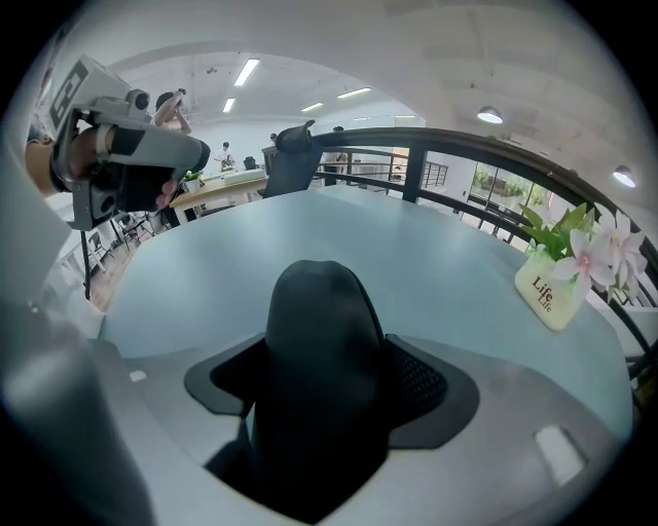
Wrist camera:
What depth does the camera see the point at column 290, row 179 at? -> 0.772 metres.
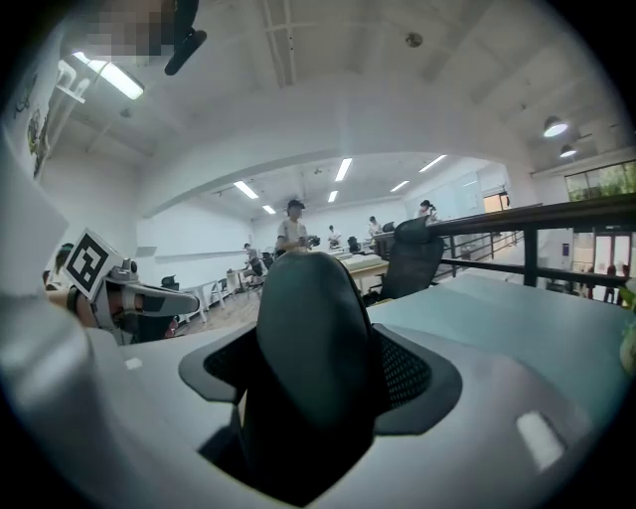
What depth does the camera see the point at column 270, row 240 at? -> 5.443 metres.
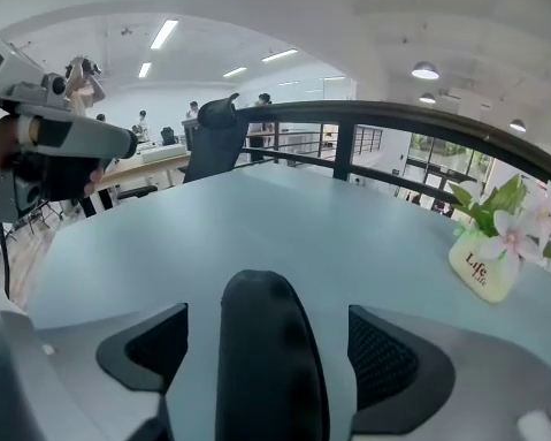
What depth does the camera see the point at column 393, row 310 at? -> 0.166 metres.
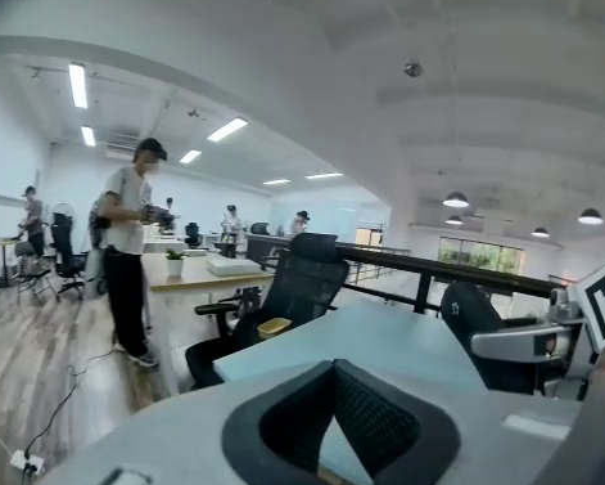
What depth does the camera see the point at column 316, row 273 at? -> 1.086 metres.
